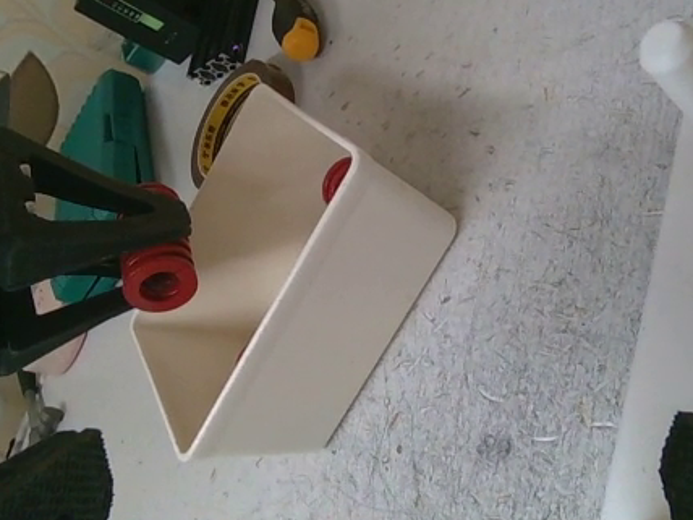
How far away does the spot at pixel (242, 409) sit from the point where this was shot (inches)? 10.1
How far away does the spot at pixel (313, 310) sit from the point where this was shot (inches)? 9.9
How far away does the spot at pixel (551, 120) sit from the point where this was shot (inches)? 10.1
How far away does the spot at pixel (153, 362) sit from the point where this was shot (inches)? 12.1
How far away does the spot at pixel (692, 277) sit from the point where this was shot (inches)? 7.6
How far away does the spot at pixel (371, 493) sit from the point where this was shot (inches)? 10.8
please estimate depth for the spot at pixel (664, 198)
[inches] 8.3
